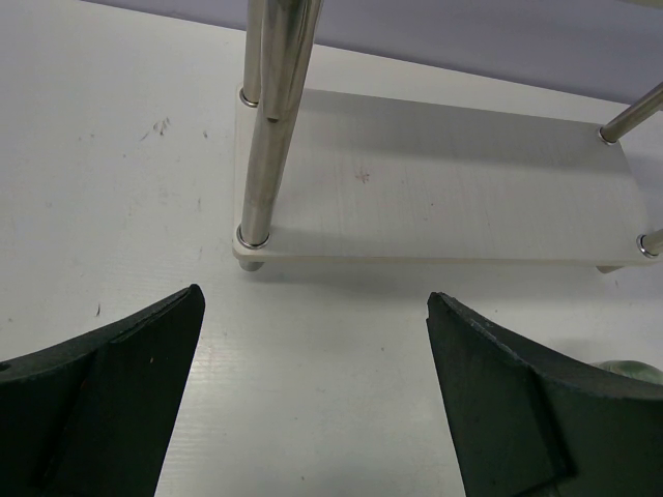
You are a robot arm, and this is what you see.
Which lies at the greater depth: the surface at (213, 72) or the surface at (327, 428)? I'd go with the surface at (213, 72).
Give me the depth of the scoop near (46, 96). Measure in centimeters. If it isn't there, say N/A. N/A
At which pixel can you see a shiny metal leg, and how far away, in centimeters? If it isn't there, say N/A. (264, 135), 21.8 cm
